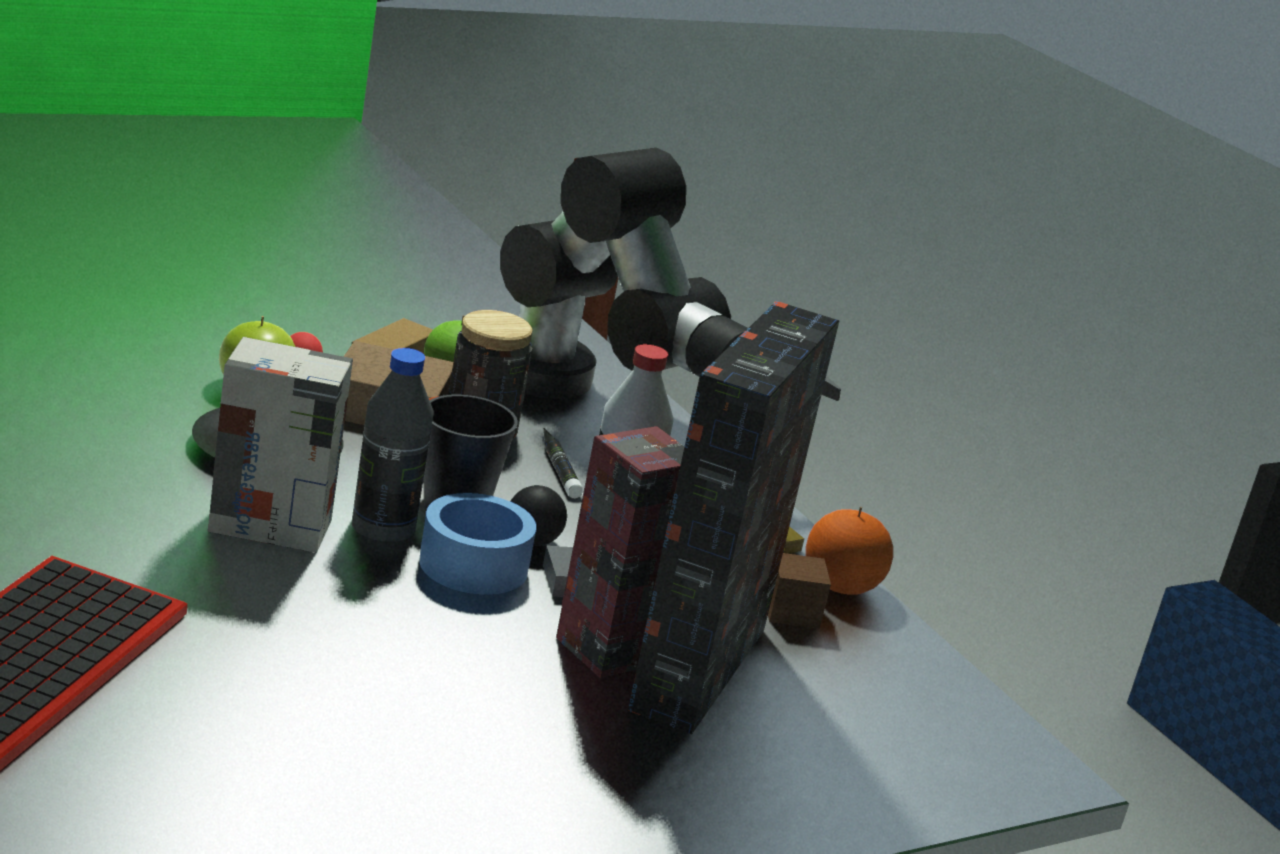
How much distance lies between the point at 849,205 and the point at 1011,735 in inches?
156.60

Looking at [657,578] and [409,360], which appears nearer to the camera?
[657,578]

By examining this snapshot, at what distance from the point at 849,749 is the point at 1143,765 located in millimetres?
1694

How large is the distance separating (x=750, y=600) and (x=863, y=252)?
363.7 centimetres

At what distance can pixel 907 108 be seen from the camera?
21.849 feet

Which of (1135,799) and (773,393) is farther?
(1135,799)

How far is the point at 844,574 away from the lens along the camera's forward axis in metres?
1.842

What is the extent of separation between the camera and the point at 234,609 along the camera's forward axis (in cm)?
166.3

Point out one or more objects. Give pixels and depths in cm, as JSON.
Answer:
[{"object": "box", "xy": [731, 512], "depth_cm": 153.5}, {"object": "cup", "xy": [466, 446], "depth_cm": 182.6}]

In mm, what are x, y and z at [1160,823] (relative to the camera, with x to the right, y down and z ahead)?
(800, 609, 3045)

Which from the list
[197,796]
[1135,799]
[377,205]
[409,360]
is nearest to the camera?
[197,796]

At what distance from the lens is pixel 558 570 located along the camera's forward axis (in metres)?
1.778

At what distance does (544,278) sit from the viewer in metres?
2.095

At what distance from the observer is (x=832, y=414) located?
423.0 centimetres

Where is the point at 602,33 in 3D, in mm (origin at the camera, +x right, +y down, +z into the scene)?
(-129, -1354, 6821)

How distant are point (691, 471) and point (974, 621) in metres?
2.082

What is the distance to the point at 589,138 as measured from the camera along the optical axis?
5698 mm

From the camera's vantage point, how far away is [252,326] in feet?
6.599
